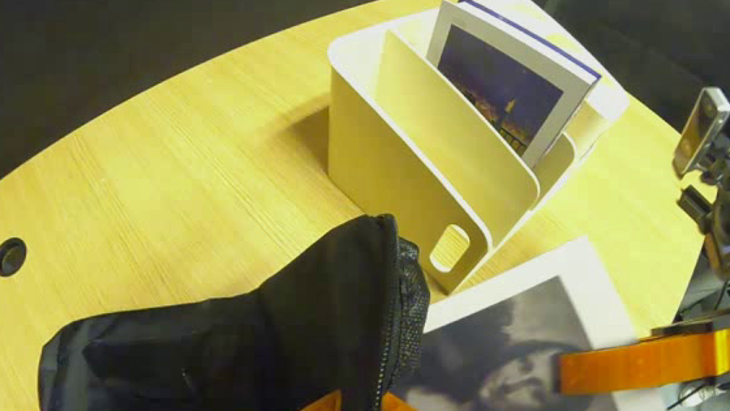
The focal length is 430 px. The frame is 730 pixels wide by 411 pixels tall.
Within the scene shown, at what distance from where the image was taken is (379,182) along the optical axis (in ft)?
1.380

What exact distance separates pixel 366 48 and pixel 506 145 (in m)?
0.178

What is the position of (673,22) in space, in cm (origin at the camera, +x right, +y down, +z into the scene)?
(79.9, -56.7, 76.9)

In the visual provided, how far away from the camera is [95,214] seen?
1.448ft

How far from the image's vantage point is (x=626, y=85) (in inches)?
38.86

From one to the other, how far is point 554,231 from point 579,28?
835mm

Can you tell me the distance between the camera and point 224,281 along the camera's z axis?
1.367 feet

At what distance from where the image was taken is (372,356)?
0.421ft

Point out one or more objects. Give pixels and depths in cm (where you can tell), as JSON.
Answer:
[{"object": "pale wood-grain table", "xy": [149, 191], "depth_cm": 47.1}, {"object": "cream bookshelf", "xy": [424, 152]}]

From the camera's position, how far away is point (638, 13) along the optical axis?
0.822 m

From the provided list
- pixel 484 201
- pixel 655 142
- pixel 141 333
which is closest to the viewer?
pixel 141 333

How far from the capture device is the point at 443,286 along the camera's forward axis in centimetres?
43.7

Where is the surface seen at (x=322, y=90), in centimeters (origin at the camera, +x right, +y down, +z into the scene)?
(-6.3, -19.7, 60.7)

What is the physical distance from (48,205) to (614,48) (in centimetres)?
129.9

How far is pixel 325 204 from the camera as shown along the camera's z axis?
49.1 cm

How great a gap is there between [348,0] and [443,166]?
45.3cm

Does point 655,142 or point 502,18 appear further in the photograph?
point 655,142

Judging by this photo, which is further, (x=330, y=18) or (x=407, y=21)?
(x=330, y=18)
